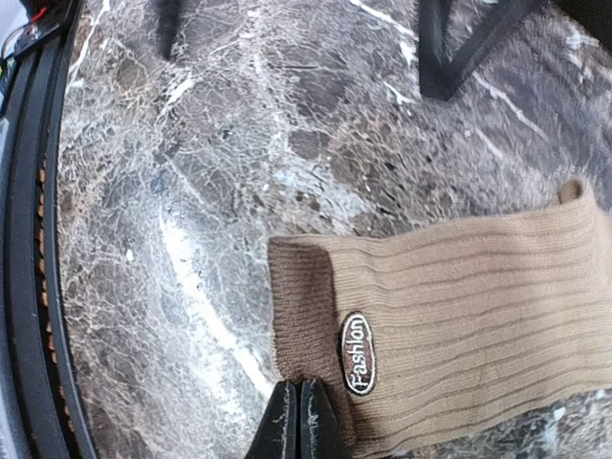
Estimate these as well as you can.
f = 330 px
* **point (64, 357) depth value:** 4.3 in
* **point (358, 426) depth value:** 3.5 in
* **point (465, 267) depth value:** 4.0 in
